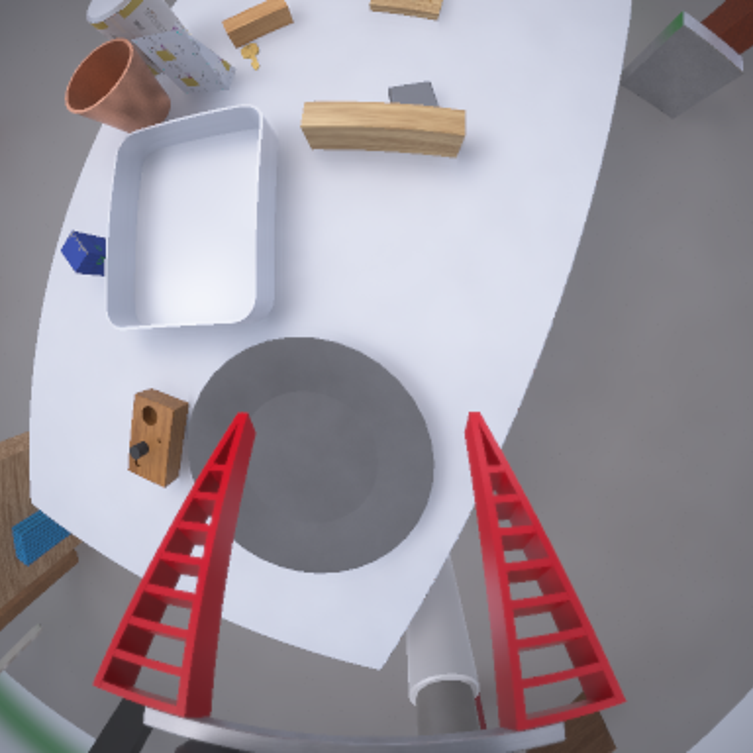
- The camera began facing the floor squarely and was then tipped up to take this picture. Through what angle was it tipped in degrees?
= 9
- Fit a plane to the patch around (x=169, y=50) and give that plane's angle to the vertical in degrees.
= 0
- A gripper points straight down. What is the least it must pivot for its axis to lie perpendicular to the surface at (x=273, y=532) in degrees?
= 22
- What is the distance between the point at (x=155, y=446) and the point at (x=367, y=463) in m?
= 0.200
